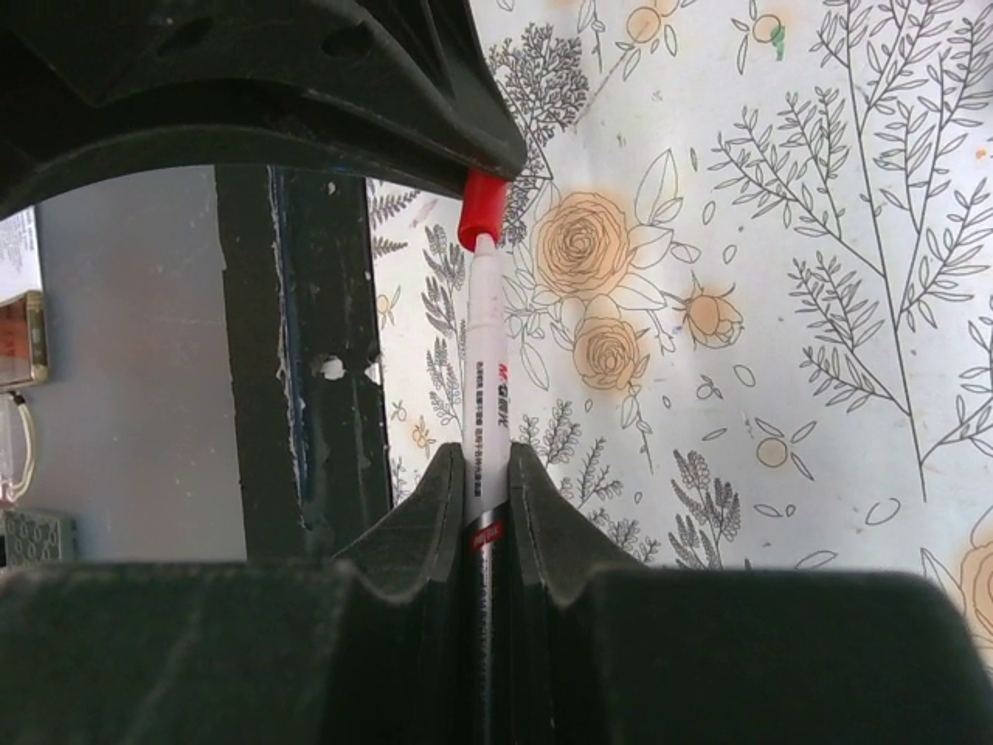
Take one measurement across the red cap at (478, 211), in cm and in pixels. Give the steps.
Real size ≈ 1.1 cm
Endpoints: (463, 209), (503, 216)
Apparent size = √((503 - 463)² + (216 - 209)²) = 41 px
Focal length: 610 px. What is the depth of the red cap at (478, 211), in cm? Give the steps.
Depth = focal length × real size / apparent size = 610 × 1.1 / 41 = 16.4 cm
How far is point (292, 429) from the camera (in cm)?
32.4
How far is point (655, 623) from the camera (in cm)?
3.5
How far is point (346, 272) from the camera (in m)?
0.30
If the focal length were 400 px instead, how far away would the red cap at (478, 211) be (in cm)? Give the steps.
Depth = focal length × real size / apparent size = 400 × 1.1 / 41 = 10.7 cm
